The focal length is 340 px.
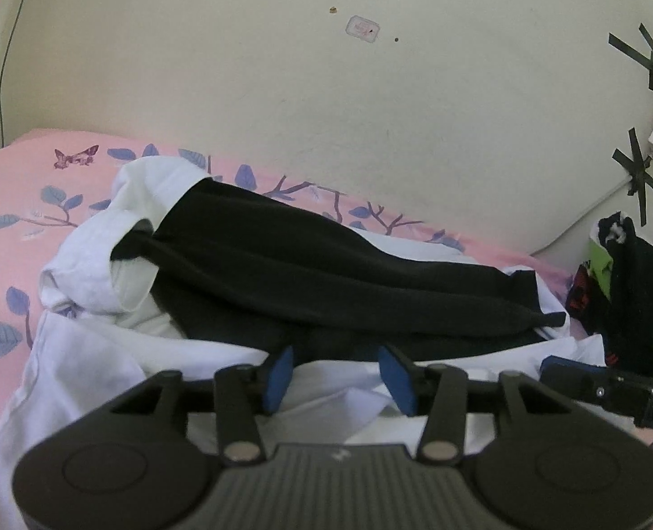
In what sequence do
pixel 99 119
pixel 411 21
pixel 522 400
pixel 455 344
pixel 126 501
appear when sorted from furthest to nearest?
pixel 99 119 → pixel 411 21 → pixel 455 344 → pixel 522 400 → pixel 126 501

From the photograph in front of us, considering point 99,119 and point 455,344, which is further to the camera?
point 99,119

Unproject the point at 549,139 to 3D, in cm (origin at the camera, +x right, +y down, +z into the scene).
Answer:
(29.9, -17.3, 36.3)

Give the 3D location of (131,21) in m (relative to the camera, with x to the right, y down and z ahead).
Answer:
(-0.249, -0.307, 0.288)

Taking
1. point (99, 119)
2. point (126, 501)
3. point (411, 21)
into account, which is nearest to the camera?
point (126, 501)

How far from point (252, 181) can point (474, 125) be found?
276 millimetres

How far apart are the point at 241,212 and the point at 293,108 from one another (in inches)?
8.72

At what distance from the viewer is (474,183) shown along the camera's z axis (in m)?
0.408

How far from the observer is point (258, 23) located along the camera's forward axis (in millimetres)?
307

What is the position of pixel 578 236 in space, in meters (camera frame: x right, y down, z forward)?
(0.399, -0.050, 0.427)

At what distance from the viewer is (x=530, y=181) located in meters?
0.398

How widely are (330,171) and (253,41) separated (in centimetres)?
18.8

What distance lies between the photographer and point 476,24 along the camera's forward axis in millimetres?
294

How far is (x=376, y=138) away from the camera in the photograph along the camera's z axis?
0.383 metres

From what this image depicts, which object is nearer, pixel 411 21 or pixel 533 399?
pixel 533 399

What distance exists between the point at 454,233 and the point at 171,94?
41.4 cm

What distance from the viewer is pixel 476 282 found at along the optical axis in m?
0.252

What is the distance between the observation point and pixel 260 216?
20.7 centimetres

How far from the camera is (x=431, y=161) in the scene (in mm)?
396

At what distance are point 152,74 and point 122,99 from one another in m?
0.055

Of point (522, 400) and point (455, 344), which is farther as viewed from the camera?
point (455, 344)

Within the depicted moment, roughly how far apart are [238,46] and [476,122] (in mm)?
300

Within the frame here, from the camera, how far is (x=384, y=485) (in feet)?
0.169
